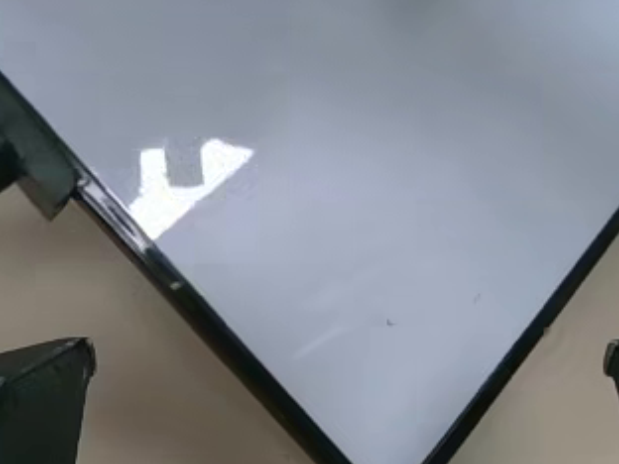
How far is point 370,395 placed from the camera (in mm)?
168

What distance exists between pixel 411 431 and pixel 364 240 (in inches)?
1.74

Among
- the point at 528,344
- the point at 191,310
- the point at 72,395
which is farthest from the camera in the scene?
the point at 528,344

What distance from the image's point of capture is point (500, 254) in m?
0.195

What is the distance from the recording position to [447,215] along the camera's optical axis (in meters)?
0.192

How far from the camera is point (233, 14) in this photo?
0.185 m

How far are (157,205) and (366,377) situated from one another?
2.28 inches

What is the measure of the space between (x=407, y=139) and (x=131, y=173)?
0.228 ft

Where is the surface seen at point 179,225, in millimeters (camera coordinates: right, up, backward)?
(-27, 1, -163)

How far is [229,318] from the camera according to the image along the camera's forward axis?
16.0 centimetres

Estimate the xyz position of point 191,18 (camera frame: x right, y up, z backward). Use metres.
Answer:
(-0.027, 0.048, -0.180)

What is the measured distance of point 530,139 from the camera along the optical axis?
21.2 centimetres

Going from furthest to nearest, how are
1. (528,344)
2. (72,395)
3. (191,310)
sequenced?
(528,344) > (191,310) > (72,395)

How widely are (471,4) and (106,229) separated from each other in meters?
0.121

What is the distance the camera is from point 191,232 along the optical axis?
0.163 metres

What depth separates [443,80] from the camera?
206 mm

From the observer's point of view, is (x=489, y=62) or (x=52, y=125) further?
(x=489, y=62)

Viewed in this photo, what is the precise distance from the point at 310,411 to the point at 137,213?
0.178 feet

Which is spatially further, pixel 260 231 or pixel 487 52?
pixel 487 52

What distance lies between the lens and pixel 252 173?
174 mm

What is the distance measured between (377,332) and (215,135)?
0.184 ft

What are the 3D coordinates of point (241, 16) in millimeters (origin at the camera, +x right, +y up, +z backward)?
(-16, 50, -185)
